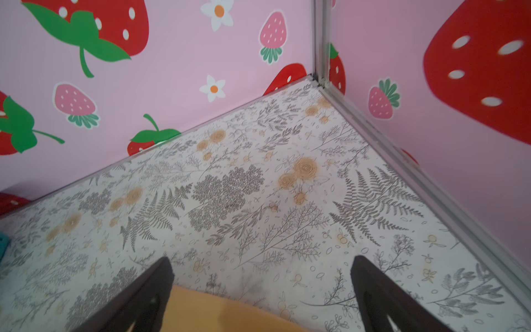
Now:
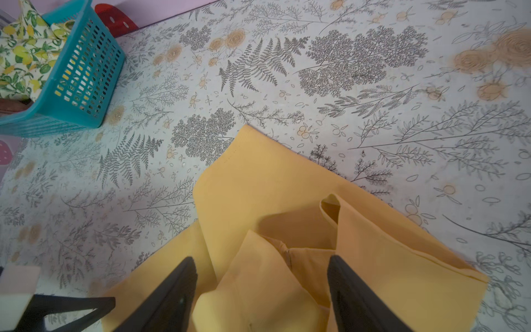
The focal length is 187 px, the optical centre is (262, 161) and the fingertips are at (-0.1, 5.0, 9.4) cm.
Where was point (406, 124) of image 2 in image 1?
[264, 235]
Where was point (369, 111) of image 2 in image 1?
[240, 232]
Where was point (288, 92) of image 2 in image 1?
[182, 233]
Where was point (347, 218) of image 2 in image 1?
out of view
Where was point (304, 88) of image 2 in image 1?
[193, 226]
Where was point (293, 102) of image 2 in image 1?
[187, 241]
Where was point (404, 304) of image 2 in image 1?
out of view
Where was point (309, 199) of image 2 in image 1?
out of view
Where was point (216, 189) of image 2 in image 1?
out of view
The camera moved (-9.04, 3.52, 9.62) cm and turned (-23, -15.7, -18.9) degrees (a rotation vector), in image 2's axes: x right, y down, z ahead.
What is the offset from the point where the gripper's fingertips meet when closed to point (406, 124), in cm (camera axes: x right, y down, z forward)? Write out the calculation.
Same point in image 1: (264, 235)
Lens distortion: small
With the camera's turn undone = (264, 235) rotated by (23, 15.7, 18.9) degrees = (303, 163)
Disparity in x = 303 - 406 = -103 px
Pixels from centre = 303 - 262 = 41 px
Depth = (focal length · move right - pixels from centre · move ahead) / disparity = (187 · (-9.04) - 41 · 9.62) / (-103) = (-1690.48 - 394.42) / (-103) = -2084.9 / (-103) = 20.2 cm
Right of the camera ≈ 15.7 cm
Down from the camera ≈ -3.8 cm
Offset = (right, down, depth) - fingertips = (15.7, -3.8, 20.2) - (-0.1, 5.0, 9.4) = (15.8, -8.8, 10.8) cm
Between the fingers? no
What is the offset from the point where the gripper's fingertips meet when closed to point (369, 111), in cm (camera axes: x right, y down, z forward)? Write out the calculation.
Same point in image 1: (240, 232)
Lens distortion: small
With the camera's turn undone = (240, 232) rotated by (23, 15.7, 18.9) degrees = (283, 153)
Disparity in x = 283 - 369 = -86 px
Pixels from centre = 283 - 262 = 21 px
Depth = (focal length · move right - pixels from centre · move ahead) / disparity = (187 · (-9.04) - 21 · 9.62) / (-86) = (-1690.48 - 202.02) / (-86) = -1892.5 / (-86) = 22.0 cm
Right of the camera ≈ 12.6 cm
Down from the camera ≈ -5.5 cm
Offset = (right, down, depth) - fingertips = (12.6, -5.5, 22.0) - (-0.1, 5.0, 9.4) = (12.7, -10.5, 12.6) cm
Between the fingers? no
